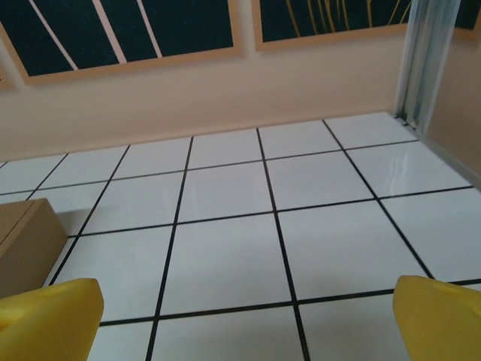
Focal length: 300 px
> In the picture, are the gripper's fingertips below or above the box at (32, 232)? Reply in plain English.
The gripper's fingertips appear below the box at (32, 232) in the picture.
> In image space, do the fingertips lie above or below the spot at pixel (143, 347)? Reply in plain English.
In the image, the fingertips are above the spot at pixel (143, 347).
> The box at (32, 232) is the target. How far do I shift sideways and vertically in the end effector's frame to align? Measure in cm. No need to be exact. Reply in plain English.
Move the gripper 18 centimeters to the left and 8 centimeters down.
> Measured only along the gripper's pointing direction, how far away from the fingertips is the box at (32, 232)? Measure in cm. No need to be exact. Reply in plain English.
13 centimeters more.
